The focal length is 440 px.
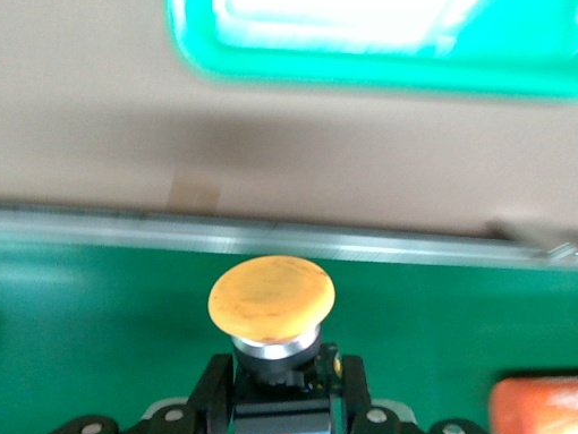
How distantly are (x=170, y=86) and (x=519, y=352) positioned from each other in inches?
9.58

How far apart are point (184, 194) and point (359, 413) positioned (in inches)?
7.44

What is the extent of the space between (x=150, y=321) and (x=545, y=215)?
246 mm

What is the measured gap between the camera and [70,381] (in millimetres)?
233

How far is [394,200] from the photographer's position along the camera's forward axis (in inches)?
10.70

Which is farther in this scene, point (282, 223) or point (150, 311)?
point (282, 223)

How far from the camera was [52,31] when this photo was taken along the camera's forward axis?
0.244m

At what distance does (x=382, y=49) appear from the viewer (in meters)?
0.244

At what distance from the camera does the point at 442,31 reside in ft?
0.789

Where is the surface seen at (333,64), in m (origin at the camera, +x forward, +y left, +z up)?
(0.230, -0.024, 0.080)

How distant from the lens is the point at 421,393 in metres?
0.236

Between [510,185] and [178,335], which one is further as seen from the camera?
[510,185]

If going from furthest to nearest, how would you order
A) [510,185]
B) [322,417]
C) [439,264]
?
[510,185]
[439,264]
[322,417]

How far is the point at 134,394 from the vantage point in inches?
9.26

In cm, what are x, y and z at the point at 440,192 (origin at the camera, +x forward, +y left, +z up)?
(27.0, -9.5, 1.6)

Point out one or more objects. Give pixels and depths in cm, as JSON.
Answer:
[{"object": "orange-capped button", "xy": [272, 300], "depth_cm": 13.2}]

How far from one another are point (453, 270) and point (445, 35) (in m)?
0.132

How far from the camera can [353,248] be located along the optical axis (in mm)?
215
